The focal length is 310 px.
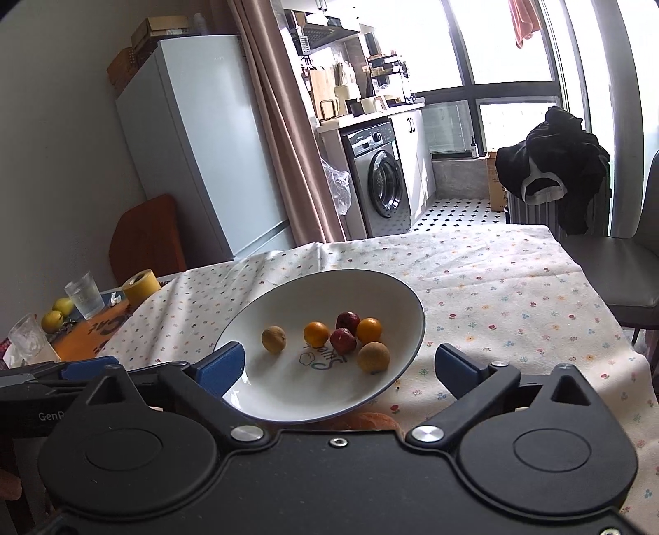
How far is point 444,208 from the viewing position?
246.6 centimetres

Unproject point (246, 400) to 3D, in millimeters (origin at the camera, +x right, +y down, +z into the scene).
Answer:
(-77, 109, 236)

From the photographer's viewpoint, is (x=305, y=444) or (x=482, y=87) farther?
(x=482, y=87)

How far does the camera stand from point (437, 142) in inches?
101.55

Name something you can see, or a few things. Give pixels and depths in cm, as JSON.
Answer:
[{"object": "yellow tape roll", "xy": [141, 285], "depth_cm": 52.2}, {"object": "white plate", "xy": [329, 296], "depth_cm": 35.0}]

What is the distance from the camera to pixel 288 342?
32.1cm

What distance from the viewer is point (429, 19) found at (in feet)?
6.247

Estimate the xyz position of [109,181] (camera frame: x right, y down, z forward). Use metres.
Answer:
(-1.036, -0.408, 1.061)

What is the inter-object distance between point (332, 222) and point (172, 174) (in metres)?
0.742

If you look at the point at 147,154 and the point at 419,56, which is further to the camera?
the point at 419,56

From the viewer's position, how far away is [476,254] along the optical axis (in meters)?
0.386

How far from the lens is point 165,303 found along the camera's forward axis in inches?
19.60

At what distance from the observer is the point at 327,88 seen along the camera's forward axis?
5.032 feet

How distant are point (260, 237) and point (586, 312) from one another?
111.4 cm

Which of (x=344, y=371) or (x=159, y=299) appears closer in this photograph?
(x=344, y=371)

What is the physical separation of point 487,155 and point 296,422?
248.6 cm

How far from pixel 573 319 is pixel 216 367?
305 mm

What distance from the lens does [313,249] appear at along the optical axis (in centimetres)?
52.9
